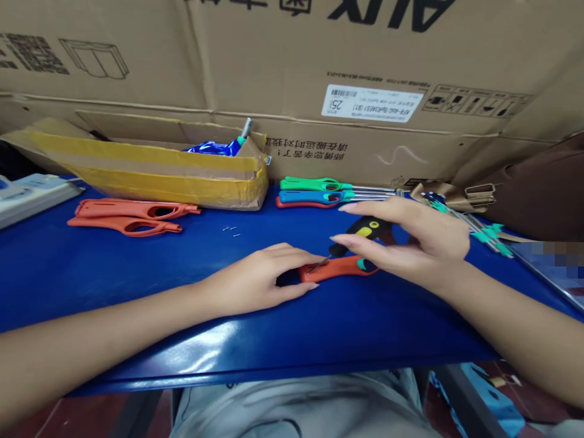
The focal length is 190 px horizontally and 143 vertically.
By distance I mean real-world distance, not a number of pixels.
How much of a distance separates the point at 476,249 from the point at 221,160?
19.21 inches

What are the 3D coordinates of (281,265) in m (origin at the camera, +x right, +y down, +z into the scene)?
(-0.010, 0.066, 0.207)

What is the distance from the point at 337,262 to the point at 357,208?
0.522 feet

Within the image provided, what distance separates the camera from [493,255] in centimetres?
34.5

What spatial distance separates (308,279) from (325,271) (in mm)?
28

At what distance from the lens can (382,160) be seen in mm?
393

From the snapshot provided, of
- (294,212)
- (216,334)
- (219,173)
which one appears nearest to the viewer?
(216,334)

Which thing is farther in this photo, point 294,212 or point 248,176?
point 294,212

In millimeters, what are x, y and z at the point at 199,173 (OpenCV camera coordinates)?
(-125, -81, 265)

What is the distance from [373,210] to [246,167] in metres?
0.188

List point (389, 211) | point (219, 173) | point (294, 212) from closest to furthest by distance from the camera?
point (389, 211), point (219, 173), point (294, 212)

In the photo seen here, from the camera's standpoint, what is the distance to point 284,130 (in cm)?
32.7

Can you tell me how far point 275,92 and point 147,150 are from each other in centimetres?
19.7

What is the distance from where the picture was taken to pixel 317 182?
41.2 cm

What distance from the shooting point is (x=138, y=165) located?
10.03 inches

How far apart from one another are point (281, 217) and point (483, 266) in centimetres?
38.6

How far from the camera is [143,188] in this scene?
29.9 centimetres

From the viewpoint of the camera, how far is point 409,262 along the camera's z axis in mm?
154

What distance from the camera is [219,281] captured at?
207 mm

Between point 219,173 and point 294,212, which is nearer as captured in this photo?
point 219,173

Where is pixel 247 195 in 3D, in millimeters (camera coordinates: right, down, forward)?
(-70, -49, 311)

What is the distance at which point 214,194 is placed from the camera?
30.5 cm
